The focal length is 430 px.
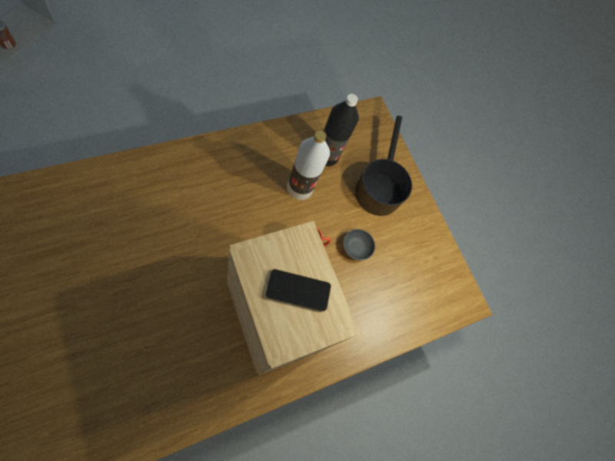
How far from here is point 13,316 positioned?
44.10 inches

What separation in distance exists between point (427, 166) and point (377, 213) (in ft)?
3.338

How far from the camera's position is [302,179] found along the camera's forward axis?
1.283 metres

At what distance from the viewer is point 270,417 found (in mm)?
1707

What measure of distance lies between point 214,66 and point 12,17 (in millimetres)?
1008

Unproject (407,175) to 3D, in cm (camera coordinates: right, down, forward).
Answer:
(33.4, -18.3, 141.7)

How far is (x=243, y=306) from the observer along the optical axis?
104.6 cm

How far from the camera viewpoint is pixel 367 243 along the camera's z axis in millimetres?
1386

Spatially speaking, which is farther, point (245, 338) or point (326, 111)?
point (326, 111)

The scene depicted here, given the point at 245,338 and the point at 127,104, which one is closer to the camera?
the point at 245,338

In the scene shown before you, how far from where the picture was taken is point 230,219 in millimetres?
1335

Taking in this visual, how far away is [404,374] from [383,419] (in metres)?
0.212

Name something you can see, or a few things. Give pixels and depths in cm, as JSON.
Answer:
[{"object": "phone", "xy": [298, 290], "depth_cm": 96.9}, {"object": "bowl", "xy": [359, 244], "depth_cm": 138.6}, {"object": "bottle", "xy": [340, 127], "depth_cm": 126.7}]

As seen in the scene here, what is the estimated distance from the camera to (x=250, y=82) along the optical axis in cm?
228.2

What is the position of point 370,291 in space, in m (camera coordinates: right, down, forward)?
(0.197, 0.192, 1.338)

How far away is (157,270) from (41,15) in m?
1.781

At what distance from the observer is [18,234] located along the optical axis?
119.6 centimetres
